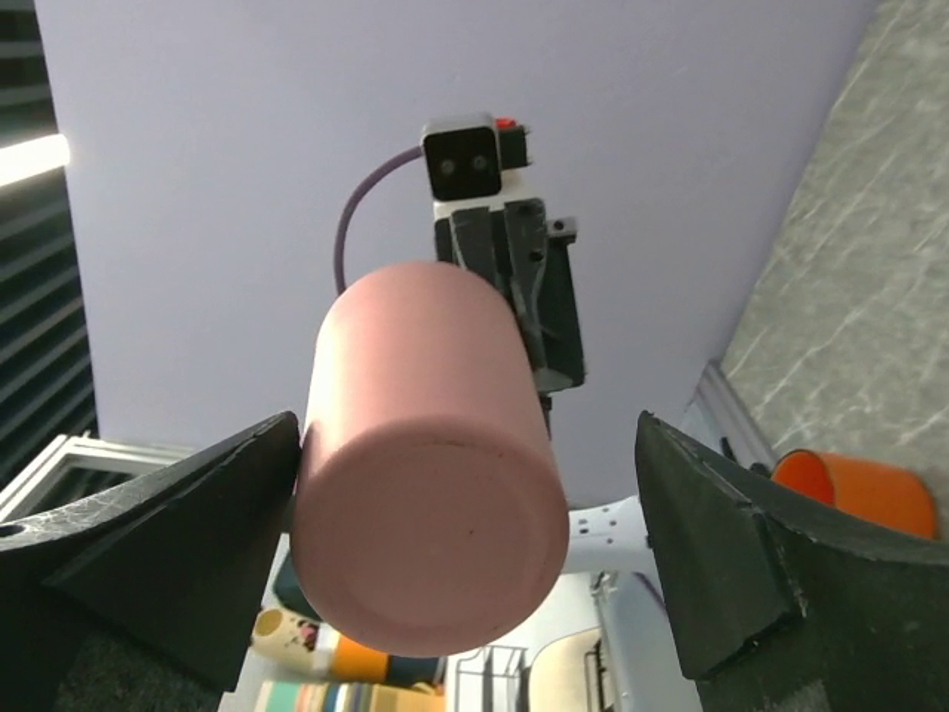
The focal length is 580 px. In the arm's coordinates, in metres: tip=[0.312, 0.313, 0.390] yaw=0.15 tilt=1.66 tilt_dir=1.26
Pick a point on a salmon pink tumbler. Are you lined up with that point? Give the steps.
Salmon pink tumbler: at (430, 537)
Where the gripper would land if lowered vertically: (465, 425)
Offset right in the image ≈ -0.009 m
Offset up in the image ≈ -0.033 m
Image right, in the arm's axes = (cos(yaw), sin(yaw)) = (cos(0.15), sin(0.15)) = (0.989, 0.149)
Image up, in the arm's axes = (-sin(yaw), cos(yaw)) = (-0.149, 0.989)
Move = offset right × image right + offset up × image up = -0.009 × (0.989, 0.149) + (-0.033) × (-0.149, 0.989) = (-0.004, -0.034) m
New position = tip + move = (0.312, 0.313) + (-0.004, -0.034) = (0.308, 0.279) m
Distance to move = √((-0.004)² + (-0.034)²) = 0.034 m
Lined up (within 0.02 m)? 0.034 ≥ 0.02, so no
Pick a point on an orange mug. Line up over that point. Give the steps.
Orange mug: at (881, 493)
Where the gripper would land if lowered vertically: (465, 425)
Offset right in the image ≈ -0.129 m (as if seen from straight overhead; perspective puts the point's pixel right of the landing spot)
Offset up in the image ≈ 0.227 m (as if seen from straight overhead; perspective puts the point's pixel below the landing spot)
Image right, in the arm's axes = (cos(yaw), sin(yaw)) = (cos(0.15), sin(0.15)) = (0.989, 0.149)
Image up, in the arm's axes = (-sin(yaw), cos(yaw)) = (-0.149, 0.989)
Move = offset right × image right + offset up × image up = -0.129 × (0.989, 0.149) + 0.227 × (-0.149, 0.989) = (-0.161, 0.205) m
New position = tip + move = (0.312, 0.313) + (-0.161, 0.205) = (0.151, 0.518) m
Distance to move = √((-0.161)² + 0.205²) = 0.261 m
Lined up before moving (within 0.02 m)? 0.261 ≥ 0.02, so no
